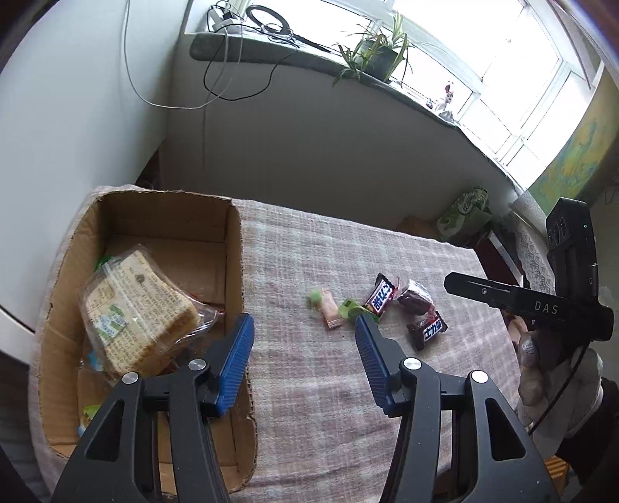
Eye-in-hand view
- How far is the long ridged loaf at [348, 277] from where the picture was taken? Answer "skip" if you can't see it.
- skip
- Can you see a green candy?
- Yep.
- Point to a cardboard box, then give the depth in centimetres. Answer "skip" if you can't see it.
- [234, 247], 22.4 cm
